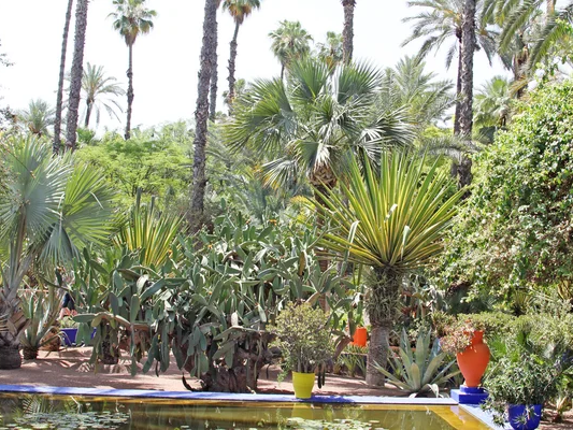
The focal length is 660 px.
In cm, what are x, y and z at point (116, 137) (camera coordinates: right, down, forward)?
(-813, -373, 3156)

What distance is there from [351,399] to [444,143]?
1210cm

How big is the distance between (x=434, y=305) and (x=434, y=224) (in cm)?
385

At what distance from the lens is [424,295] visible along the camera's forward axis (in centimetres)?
1350

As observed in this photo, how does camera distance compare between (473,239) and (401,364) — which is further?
(401,364)

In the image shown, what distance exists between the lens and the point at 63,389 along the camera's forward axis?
855 cm

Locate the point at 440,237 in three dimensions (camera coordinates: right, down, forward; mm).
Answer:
(2448, 351, 10443)

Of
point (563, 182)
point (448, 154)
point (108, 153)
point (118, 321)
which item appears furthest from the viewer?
point (108, 153)

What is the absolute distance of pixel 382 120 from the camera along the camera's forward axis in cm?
1380

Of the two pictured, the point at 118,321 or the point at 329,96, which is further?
the point at 329,96

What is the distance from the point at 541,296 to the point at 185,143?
28.6 metres

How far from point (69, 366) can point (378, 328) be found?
18.3 feet

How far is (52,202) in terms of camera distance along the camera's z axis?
10337 millimetres

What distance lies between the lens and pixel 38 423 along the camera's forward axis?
6546mm

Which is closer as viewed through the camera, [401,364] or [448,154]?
[401,364]

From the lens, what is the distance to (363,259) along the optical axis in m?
10.9

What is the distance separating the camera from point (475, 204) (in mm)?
7259

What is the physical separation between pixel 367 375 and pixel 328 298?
6.66 feet

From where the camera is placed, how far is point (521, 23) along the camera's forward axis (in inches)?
771

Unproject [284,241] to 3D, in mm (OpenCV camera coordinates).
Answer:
(-34, 419, 10470)

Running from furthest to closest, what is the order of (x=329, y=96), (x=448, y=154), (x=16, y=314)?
(x=448, y=154)
(x=329, y=96)
(x=16, y=314)

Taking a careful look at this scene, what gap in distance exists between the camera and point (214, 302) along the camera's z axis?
912cm

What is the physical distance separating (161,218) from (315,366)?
4.05m
